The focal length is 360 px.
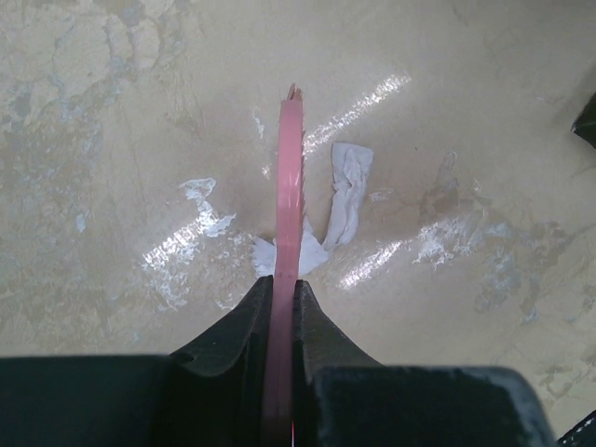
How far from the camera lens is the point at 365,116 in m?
0.350

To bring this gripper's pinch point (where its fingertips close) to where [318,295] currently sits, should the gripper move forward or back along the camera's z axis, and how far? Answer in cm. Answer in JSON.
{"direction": "forward", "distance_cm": 21.3}

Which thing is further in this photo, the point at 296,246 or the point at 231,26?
the point at 231,26

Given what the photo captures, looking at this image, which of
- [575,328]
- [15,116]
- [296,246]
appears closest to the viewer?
[296,246]

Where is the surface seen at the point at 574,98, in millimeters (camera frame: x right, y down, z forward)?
(278, -132, 369)

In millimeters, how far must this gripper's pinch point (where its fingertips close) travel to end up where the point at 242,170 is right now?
216

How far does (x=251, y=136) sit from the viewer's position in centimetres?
34.2

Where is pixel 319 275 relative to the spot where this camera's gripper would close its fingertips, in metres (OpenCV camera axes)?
(0.024, 0.024, 0.212)

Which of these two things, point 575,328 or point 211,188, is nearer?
point 211,188

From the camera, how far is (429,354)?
380 millimetres

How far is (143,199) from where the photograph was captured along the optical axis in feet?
1.105

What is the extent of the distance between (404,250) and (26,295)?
363mm

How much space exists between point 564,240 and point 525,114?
0.141m

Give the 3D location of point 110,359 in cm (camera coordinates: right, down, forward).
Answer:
(-1.8, 1.3, 3.4)

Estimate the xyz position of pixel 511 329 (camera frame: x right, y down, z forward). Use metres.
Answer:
(0.223, 0.110, 0.386)

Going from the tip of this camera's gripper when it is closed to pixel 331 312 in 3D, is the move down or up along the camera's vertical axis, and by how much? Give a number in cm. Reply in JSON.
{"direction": "down", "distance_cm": 6.2}

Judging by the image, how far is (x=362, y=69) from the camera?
34.6 centimetres

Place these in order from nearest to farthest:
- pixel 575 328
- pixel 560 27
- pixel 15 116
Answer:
pixel 15 116, pixel 560 27, pixel 575 328

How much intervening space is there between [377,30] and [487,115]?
138mm

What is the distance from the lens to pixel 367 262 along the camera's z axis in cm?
36.4

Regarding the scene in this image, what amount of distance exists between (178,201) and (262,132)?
4.01 inches

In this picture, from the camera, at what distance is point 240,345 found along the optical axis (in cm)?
8.1

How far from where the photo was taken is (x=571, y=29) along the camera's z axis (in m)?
0.363

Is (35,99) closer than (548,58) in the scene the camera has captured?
Yes

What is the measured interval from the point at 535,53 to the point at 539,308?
0.265 m

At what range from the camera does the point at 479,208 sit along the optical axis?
0.370 meters

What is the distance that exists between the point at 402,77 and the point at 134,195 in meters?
0.279
